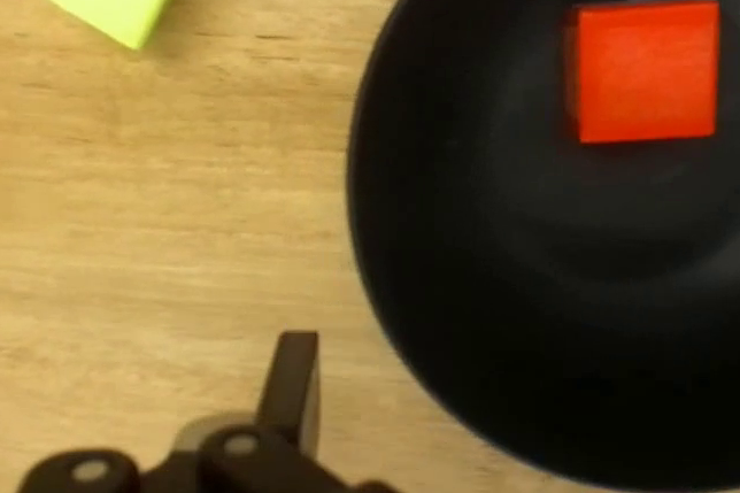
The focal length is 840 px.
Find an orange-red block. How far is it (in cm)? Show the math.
Pixel: (649, 70)
Edges: (573, 76), (717, 66)
Apparent size = √((717 - 573)² + (76 - 66)²) = 144 px
True size ≈ 3.9 cm
Depth = focal length · true size / apparent size = 840 · 3.9 / 144 = 22.8 cm
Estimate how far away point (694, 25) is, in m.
0.226
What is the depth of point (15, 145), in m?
0.276
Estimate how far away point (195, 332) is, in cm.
29.6
